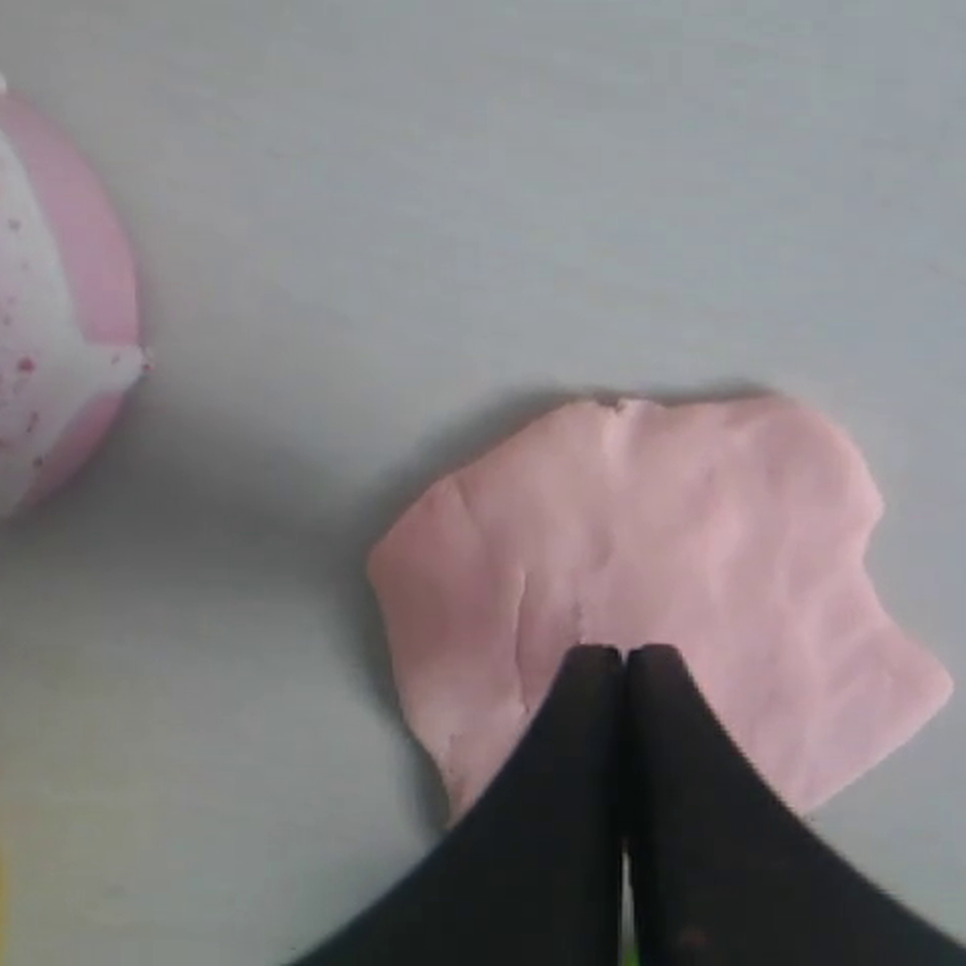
> Advance the TCP 40 mm along its approach direction: would it remain short of the pink-and-white cake chunk at [35, 302]?
No
> image from the wrist: is it up or down to get on the pink-and-white cake chunk at [35, 302]
up
> Give the lateral move that would center the gripper on the pink-and-white cake chunk at [35, 302]. Use millimetres.
left 68
